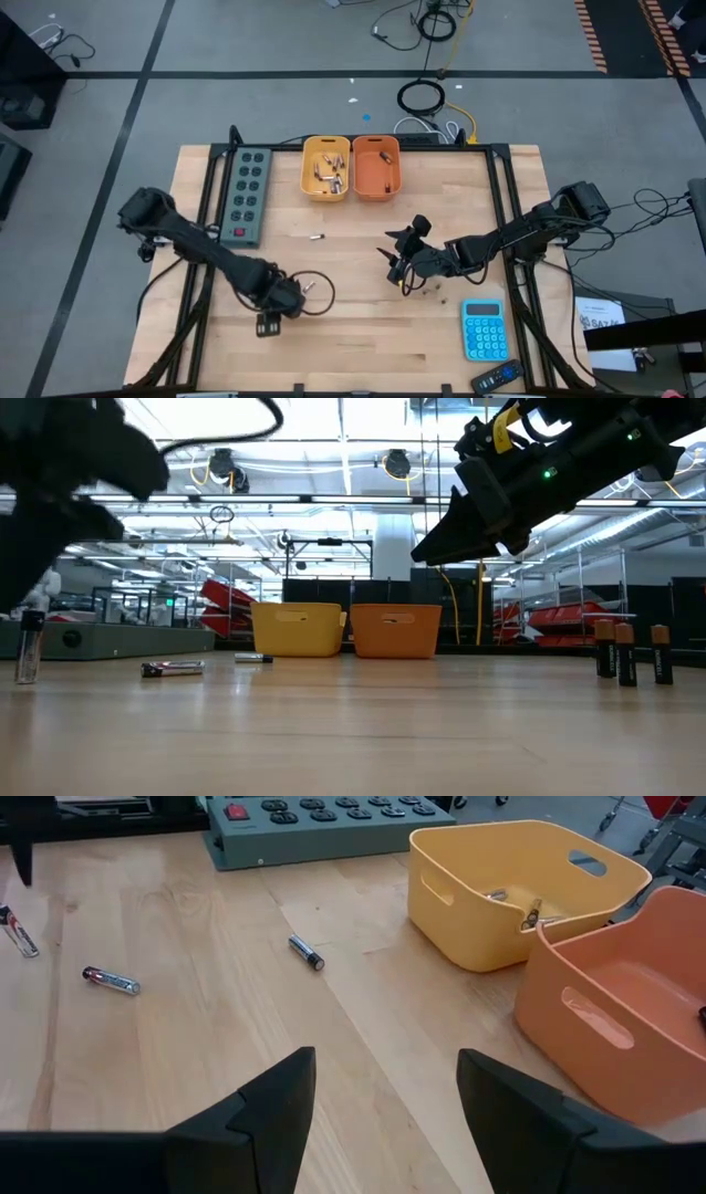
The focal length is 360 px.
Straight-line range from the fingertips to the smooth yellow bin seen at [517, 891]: 15.4 inches.
